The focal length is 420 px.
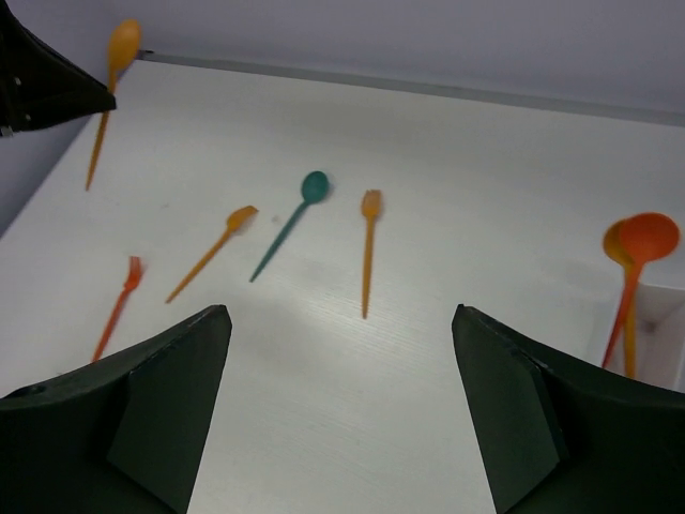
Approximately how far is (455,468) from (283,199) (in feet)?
1.287

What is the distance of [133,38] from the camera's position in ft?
1.135

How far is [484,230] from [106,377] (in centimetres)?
47.5

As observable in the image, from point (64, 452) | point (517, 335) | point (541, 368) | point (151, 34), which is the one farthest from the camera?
point (151, 34)

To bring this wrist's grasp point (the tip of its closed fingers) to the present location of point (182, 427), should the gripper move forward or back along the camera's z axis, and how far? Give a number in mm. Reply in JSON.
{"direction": "back", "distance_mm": 41}

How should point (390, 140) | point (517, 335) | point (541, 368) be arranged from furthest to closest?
point (390, 140), point (517, 335), point (541, 368)

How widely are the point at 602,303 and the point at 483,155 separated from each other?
8.99 inches

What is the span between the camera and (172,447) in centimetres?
10.2

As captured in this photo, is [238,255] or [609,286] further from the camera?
[238,255]

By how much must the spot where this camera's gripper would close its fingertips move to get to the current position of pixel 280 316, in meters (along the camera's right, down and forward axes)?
(-0.071, 0.054, 0.368)

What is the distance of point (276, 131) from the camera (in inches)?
25.90

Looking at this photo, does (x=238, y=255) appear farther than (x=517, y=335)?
Yes

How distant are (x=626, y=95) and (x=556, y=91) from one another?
0.268 ft

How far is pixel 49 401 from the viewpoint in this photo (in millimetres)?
66

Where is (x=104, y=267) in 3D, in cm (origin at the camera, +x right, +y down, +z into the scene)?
(-34.8, 1.8, 62.2)

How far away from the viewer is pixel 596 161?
1.654 feet

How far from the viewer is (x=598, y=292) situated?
43.9cm

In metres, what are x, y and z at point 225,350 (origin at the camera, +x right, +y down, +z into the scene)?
(-0.040, 0.034, 0.149)

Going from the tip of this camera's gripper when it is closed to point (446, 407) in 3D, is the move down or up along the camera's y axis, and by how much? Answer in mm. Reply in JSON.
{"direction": "down", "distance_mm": 134}

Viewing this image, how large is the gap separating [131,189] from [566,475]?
731 millimetres

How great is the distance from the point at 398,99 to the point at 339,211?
8.05 inches

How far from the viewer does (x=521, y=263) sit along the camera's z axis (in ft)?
1.551

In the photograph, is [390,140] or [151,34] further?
[151,34]

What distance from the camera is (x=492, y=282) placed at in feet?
1.547

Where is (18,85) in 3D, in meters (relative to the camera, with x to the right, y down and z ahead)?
(-0.236, -0.126, 0.308)

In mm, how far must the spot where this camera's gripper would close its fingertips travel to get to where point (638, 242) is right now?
322

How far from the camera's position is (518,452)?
3.67 inches
